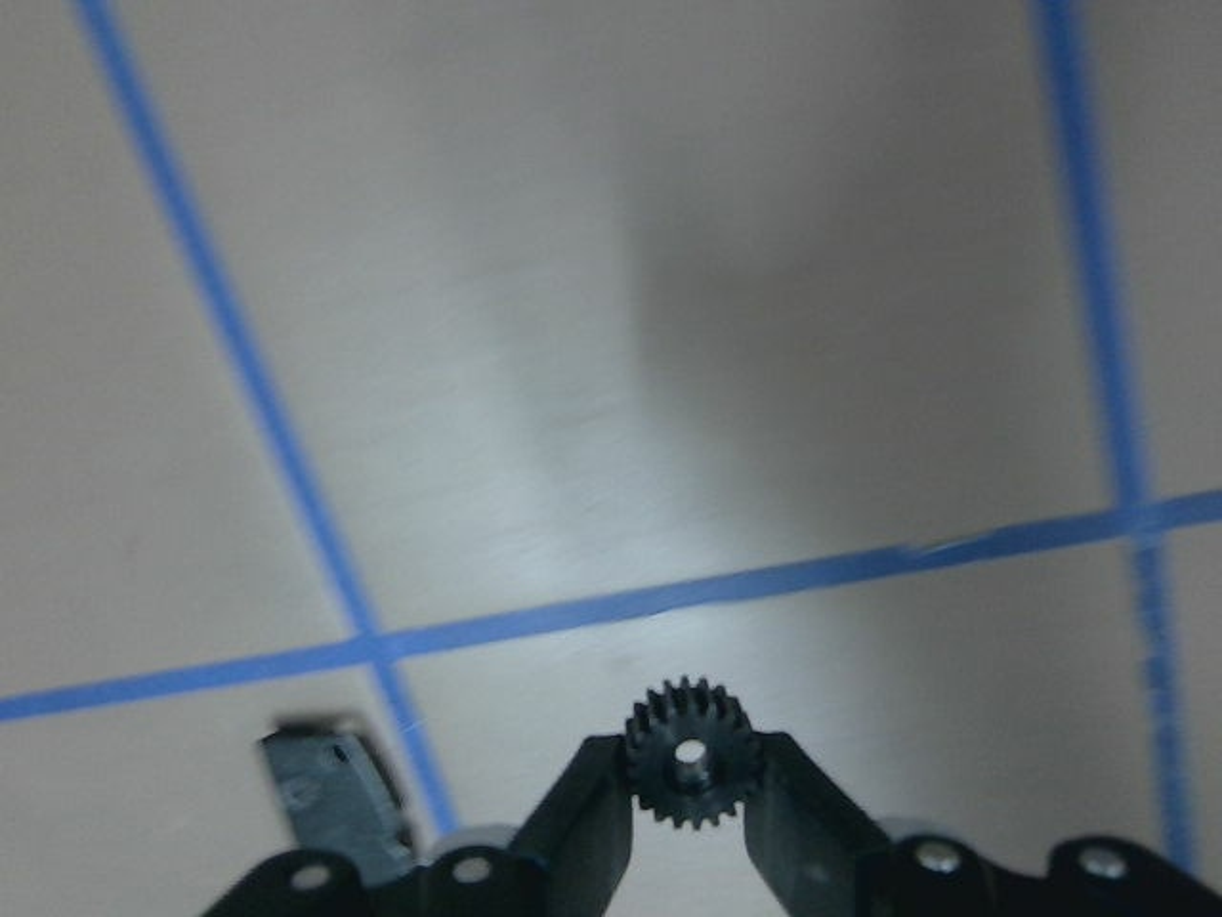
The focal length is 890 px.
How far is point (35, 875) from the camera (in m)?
0.35
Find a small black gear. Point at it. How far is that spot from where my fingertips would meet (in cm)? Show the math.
Where the fingertips would meet: pixel (684, 779), depth ~ 16.0 cm
Small black gear: pixel (694, 746), depth ~ 15.1 cm
Ahead = object depth - fingertip depth = 15.1 - 16.0 = -0.9 cm
Right of the fingertips ~ 0.1 cm
Down from the fingertips ~ -0.9 cm
Straight-line distance = sqrt(ahead**2 + right**2 + down**2) = sqrt((-0.9)**2 + 0.1**2 + (-0.9)**2) = 1.3 cm
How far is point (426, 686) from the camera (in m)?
0.30
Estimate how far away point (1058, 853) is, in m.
0.11
